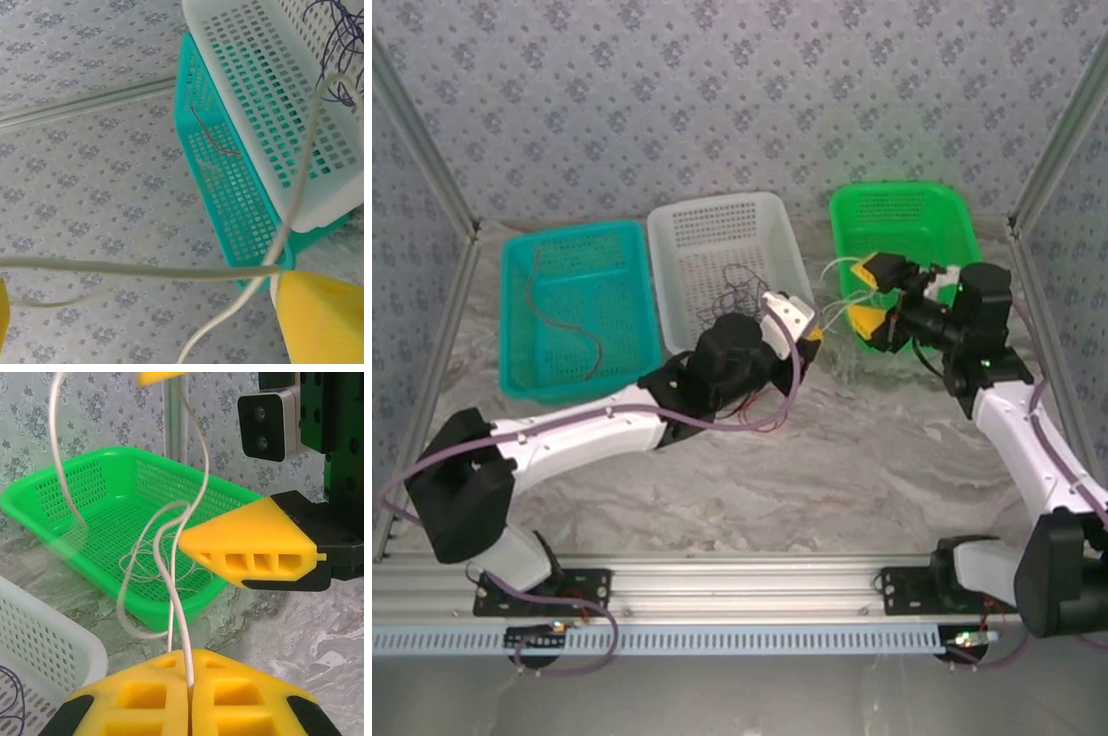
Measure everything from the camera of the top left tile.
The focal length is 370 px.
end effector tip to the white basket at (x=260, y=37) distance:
43.3cm
